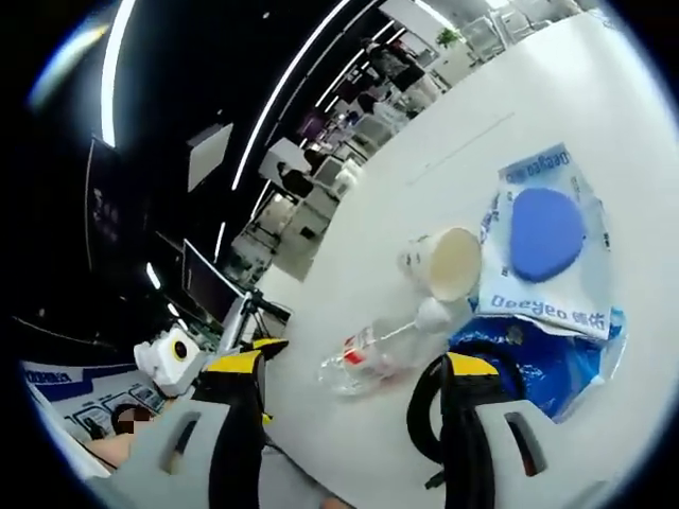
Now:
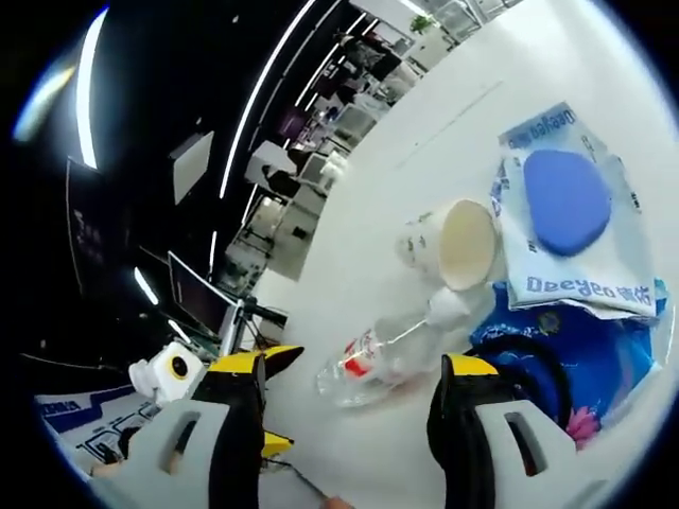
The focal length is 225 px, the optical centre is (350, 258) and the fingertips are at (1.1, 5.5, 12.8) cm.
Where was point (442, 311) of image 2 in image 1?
[427, 316]
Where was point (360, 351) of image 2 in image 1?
[358, 345]
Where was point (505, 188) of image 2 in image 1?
[494, 219]
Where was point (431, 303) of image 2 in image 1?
[419, 310]
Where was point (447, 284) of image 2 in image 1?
[434, 296]
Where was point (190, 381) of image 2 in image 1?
[188, 363]
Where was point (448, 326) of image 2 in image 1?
[431, 329]
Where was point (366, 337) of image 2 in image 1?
[364, 333]
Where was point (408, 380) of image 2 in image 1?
[396, 372]
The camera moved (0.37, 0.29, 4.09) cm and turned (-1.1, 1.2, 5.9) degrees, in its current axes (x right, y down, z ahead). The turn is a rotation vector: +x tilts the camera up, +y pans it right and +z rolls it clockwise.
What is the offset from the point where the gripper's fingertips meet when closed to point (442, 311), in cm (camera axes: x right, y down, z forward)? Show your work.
Same point in image 1: (427, 316)
Lens distortion: too large to triangulate
Estimated depth ≈ 15.0 cm
Right of the camera ≈ 6.7 cm
Down from the camera ≈ 3.8 cm
From the fingertips = (right, down, depth) - fingertips = (6.7, 3.8, 15.0) - (1.1, 5.5, 12.8) = (5.6, -1.7, 2.2) cm
Is that point where the fingertips would close? no
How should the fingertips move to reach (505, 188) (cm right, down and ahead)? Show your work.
Same point in image 1: (494, 219)
Lens distortion: too large to triangulate
Estimated depth ≈ 15.5 cm
Right of the camera ≈ 13.5 cm
Down from the camera ≈ -6.1 cm
From the fingertips = (right, down, depth) - fingertips = (13.5, -6.1, 15.5) - (1.1, 5.5, 12.8) = (12.4, -11.6, 2.7) cm
Is that point where the fingertips would close? no
